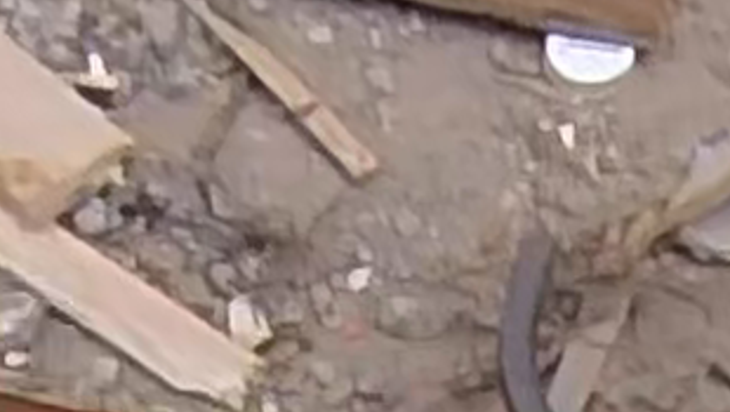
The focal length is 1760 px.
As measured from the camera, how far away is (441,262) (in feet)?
2.422

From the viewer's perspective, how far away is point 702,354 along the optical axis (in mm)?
692

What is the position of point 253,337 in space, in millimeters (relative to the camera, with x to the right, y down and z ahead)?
(-44, 53, 706)

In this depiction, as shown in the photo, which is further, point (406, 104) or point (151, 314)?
point (406, 104)

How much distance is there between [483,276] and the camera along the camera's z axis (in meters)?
0.727

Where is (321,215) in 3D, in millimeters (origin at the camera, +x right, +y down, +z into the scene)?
(-18, 4, 747)

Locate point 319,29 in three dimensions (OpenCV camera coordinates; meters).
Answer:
(-0.021, -0.081, 0.816)

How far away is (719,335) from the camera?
0.694m

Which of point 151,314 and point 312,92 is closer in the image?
point 151,314

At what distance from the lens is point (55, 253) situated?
0.732m

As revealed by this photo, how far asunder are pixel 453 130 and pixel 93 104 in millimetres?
157

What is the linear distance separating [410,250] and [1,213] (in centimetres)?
17.0

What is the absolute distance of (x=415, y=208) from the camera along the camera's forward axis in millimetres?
760

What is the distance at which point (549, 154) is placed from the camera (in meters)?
0.761

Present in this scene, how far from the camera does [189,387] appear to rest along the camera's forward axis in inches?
27.24

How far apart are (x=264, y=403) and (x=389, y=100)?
0.166 meters

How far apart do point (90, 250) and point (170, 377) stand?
71mm

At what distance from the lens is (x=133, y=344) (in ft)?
2.326

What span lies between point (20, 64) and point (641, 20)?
0.900ft

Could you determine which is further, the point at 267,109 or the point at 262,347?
the point at 267,109

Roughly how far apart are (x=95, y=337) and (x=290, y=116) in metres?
0.136
